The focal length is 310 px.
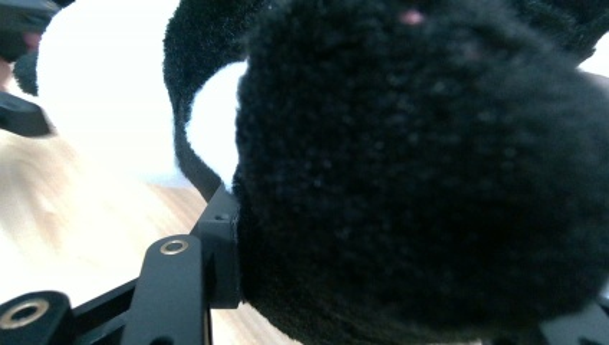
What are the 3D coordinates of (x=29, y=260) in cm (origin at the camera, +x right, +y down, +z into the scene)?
(-21.8, 7.0, 24.6)

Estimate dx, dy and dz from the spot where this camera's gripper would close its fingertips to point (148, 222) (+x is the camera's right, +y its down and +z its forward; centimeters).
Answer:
(-13.4, 3.4, 13.9)

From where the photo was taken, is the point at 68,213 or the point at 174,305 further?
the point at 68,213

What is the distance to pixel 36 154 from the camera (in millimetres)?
309

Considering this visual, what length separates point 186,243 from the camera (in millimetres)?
77

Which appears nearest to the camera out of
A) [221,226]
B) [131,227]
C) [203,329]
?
[203,329]

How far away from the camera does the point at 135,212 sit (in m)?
0.258

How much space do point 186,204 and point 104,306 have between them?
0.648 feet

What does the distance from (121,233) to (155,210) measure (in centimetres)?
3.1

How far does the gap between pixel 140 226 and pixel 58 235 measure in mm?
72

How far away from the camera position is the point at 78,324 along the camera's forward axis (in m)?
0.062

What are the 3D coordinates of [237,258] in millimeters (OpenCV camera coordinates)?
(-18, 23, 83)

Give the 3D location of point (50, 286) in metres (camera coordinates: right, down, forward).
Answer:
(-0.189, 0.086, 0.232)

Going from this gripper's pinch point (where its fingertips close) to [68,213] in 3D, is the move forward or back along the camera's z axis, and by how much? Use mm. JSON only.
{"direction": "forward", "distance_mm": 153}

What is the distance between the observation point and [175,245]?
0.077 metres

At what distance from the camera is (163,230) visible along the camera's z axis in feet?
0.806

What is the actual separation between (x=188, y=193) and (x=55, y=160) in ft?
0.504

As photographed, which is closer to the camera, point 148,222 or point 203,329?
point 203,329

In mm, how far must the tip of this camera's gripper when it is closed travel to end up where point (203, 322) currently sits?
66

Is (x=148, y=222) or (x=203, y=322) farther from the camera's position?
(x=148, y=222)

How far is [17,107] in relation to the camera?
0.162m

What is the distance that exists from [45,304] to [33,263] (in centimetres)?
25.2

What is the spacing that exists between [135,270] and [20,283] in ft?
0.300

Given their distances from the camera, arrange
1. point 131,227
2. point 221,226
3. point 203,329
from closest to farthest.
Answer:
point 203,329, point 221,226, point 131,227

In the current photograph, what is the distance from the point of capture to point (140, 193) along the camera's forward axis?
0.268 m

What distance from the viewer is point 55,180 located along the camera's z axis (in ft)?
0.944
